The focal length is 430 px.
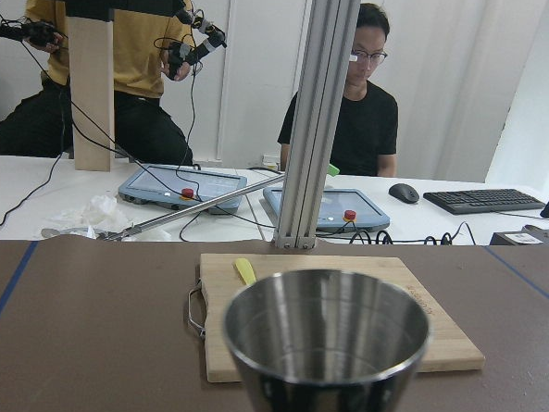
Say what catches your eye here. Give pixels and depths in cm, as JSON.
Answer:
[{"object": "cup", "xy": [328, 349], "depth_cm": 14.9}]

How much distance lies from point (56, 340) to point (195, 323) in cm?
14.9

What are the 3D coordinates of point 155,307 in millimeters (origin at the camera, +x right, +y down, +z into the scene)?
(-149, 127, 539)

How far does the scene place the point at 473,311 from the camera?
0.63m

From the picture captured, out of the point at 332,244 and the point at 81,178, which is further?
the point at 81,178

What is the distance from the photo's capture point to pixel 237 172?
4.461ft

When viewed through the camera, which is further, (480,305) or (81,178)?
(81,178)

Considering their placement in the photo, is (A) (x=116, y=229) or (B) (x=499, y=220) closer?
(A) (x=116, y=229)

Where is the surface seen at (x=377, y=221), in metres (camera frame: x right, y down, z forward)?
(0.260, 0.040, 1.082)

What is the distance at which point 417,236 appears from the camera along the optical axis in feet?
3.62

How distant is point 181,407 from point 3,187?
0.87 m

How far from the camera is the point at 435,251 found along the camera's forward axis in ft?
2.63

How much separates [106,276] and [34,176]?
689mm

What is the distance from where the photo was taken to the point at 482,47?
2.44 m

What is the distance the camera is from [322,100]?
62.8cm

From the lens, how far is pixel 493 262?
0.79m

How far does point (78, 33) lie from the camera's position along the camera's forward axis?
1078mm
